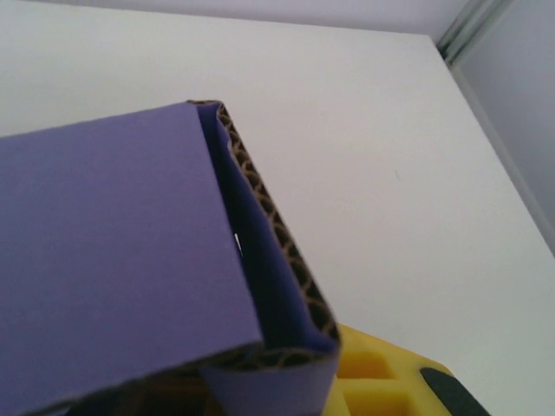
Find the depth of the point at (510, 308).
About 31.7 cm.

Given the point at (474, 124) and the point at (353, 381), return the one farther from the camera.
That would be the point at (474, 124).

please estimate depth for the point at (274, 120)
The camera is 35.2 cm from the point at (274, 120).

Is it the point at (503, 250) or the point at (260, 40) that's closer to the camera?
Pretty sure it's the point at (503, 250).

